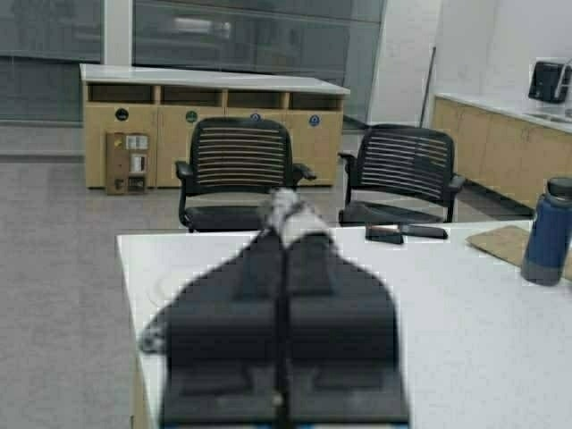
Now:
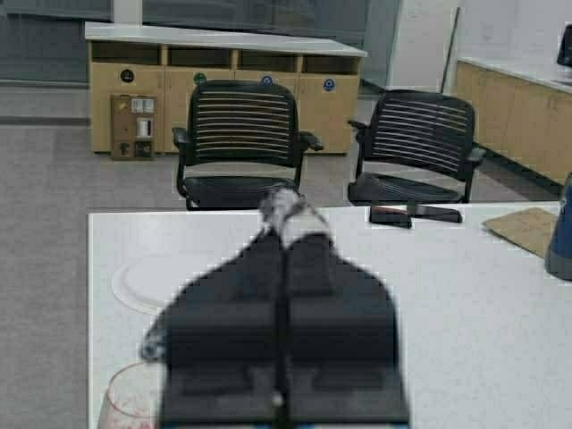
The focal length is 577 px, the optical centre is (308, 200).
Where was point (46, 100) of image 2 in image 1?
[38, 139]
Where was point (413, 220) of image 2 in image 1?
[404, 237]
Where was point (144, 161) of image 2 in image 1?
[137, 195]
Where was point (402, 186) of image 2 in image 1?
[390, 213]
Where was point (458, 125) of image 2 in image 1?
[439, 155]
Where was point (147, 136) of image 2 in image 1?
[141, 171]
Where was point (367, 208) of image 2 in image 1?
[362, 227]
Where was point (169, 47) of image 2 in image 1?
[162, 87]
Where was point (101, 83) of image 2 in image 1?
[95, 122]
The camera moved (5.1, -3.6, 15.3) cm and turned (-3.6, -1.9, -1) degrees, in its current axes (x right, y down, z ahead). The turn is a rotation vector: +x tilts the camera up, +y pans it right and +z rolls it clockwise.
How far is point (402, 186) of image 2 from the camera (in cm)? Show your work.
Match in image 1: (390, 213)
Lens distortion: small
Without the rotation = (390, 213) rotated by (3.6, 1.9, 1) degrees = (410, 178)
Parallax in x = 410 − 402 = 8 px, too small to triangulate
Estimated depth ≈ 236.7 cm
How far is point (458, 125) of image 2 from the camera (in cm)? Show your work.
Match in image 1: (439, 155)
Lens distortion: small
Without the rotation = (439, 155) rotated by (3.6, 1.9, 1) degrees = (461, 120)
Parallax in y = 120 − 125 = -5 px, too small to triangulate
Estimated depth ≈ 226.8 cm
